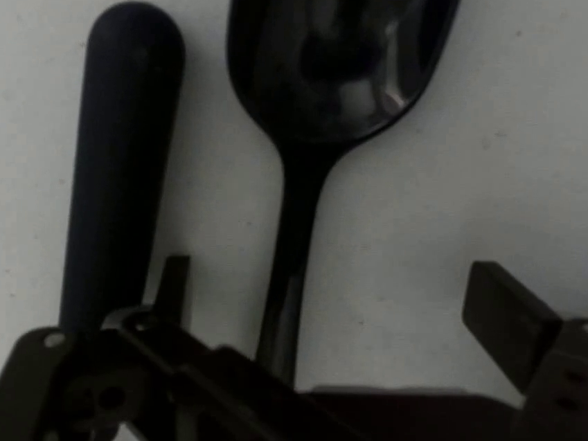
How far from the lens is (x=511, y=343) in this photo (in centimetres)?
14.2

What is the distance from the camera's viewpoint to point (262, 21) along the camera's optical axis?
11.8 centimetres

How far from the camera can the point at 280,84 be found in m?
0.124

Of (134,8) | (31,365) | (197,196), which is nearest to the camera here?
(31,365)

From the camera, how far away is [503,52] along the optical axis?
14.7 centimetres

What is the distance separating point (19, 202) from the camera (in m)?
0.137

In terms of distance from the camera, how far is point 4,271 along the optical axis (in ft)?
0.470

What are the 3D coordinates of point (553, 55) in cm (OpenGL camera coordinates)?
(7.2, 4.6, -15.0)

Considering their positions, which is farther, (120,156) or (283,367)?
(283,367)

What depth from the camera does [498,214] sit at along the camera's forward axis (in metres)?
0.165

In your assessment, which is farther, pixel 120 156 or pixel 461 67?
pixel 461 67

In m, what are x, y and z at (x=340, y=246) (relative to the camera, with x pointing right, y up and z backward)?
(0.014, -0.008, -0.160)

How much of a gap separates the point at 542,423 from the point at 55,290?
0.129 meters

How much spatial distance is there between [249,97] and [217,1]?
0.090ft

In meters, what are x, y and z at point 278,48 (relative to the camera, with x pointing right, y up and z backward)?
(-0.004, 0.041, -0.121)

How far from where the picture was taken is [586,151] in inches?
6.39

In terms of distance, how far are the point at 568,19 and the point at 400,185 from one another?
62mm

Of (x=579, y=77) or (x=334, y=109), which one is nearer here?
(x=334, y=109)

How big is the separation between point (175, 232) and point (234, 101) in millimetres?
42

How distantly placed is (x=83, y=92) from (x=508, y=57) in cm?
11.4

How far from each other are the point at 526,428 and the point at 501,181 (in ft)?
0.313

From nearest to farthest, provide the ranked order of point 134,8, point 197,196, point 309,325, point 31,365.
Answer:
point 31,365, point 134,8, point 197,196, point 309,325

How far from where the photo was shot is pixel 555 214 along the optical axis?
0.169 metres
